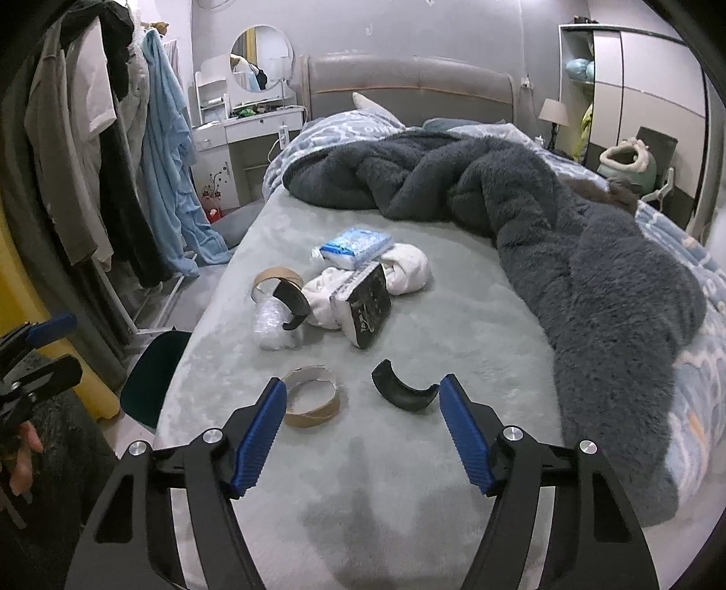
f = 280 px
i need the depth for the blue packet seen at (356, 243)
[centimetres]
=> 31.0 centimetres
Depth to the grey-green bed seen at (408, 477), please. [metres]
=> 0.159 metres
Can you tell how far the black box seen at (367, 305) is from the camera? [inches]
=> 9.9 inches
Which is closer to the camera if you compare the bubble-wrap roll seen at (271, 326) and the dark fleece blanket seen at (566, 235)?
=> The bubble-wrap roll
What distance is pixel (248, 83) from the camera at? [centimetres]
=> 133.0 centimetres
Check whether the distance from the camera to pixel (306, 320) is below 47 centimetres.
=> Yep
